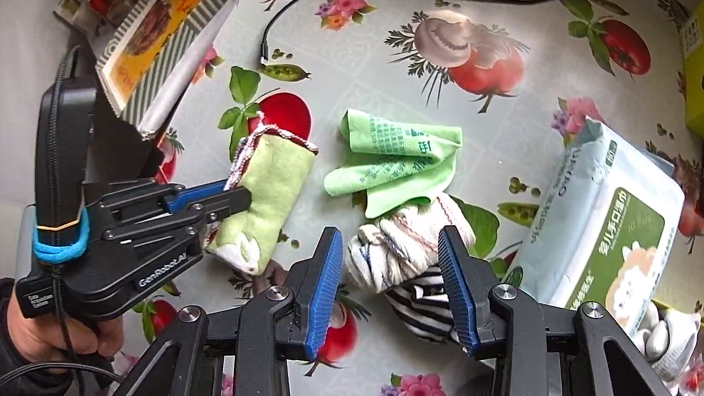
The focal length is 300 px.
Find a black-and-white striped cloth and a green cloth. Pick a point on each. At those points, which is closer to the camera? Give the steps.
Black-and-white striped cloth: pixel (419, 300), depth ≈ 17.6 cm
Green cloth: pixel (400, 163), depth ≈ 20.9 cm
Comparison: 17.6 < 20.9
Closer to the camera: black-and-white striped cloth
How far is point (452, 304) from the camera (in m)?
0.091
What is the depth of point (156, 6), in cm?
36.8
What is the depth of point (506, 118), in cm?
22.2
